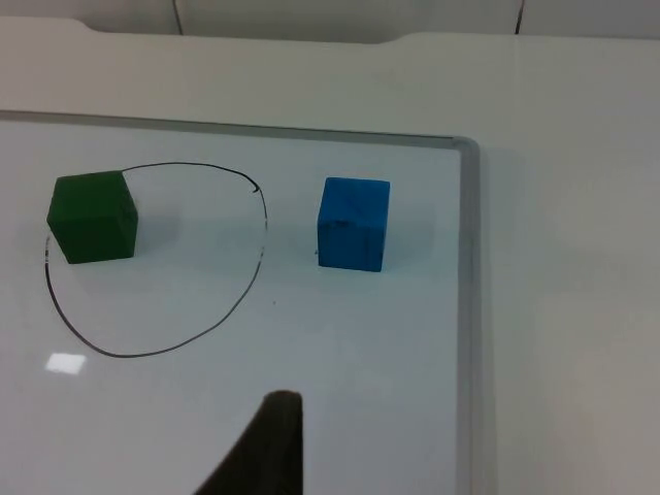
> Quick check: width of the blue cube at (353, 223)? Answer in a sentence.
The width across the blue cube at (353, 223) works out to 1.9 inches.
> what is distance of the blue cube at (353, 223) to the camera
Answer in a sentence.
The distance from the camera to the blue cube at (353, 223) is 17.4 inches.
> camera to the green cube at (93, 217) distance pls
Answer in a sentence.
The photo places the green cube at (93, 217) at a depth of 18.0 inches.
